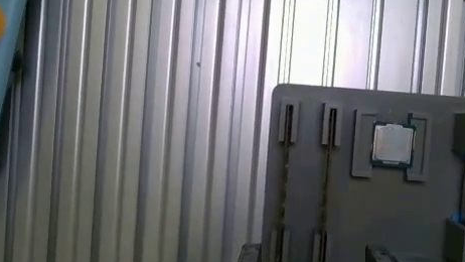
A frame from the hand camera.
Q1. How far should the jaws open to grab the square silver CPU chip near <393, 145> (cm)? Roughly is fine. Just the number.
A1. 3

